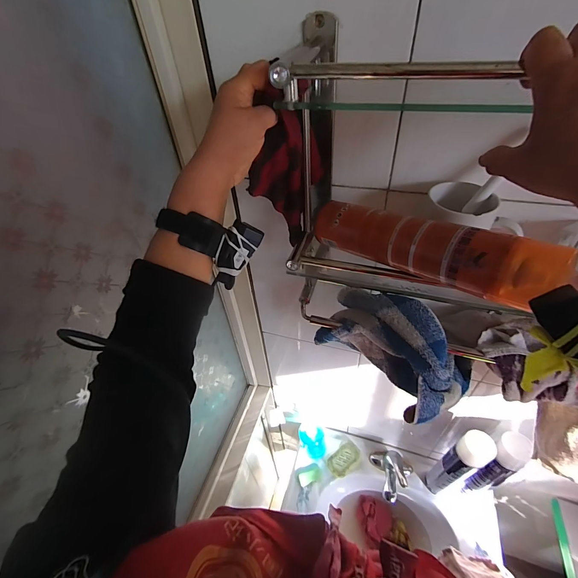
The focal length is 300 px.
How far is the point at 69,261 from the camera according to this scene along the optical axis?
32.7 cm

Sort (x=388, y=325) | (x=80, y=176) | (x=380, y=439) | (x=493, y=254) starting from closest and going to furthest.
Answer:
1. (x=493, y=254)
2. (x=80, y=176)
3. (x=388, y=325)
4. (x=380, y=439)

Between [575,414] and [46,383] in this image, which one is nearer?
[46,383]

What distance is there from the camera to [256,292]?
66.8 centimetres

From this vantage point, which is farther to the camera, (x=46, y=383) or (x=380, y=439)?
(x=380, y=439)

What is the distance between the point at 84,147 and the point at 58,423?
0.305 m

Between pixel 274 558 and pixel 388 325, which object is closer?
pixel 274 558

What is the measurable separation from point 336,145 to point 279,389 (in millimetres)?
780

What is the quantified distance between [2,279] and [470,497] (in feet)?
3.616

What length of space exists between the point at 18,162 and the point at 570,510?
1.295 meters

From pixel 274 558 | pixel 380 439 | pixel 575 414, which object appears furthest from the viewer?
pixel 380 439

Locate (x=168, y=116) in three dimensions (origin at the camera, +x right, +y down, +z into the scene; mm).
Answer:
(-168, -240, 423)

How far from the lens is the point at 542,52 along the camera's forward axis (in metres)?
0.202

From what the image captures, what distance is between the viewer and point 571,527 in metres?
0.778

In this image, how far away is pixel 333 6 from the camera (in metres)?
0.322

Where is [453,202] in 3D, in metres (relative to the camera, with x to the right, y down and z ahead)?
(0.208, -0.109, 0.384)

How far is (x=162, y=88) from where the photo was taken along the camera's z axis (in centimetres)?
40.2

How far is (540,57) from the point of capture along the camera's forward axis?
203mm

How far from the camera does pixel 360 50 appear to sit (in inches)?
13.31

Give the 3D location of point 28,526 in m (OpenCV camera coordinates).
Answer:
(-0.173, 0.158, 0.201)

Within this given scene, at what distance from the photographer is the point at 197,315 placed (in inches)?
13.29

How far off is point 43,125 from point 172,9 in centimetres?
21.0

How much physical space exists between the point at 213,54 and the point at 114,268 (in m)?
0.298
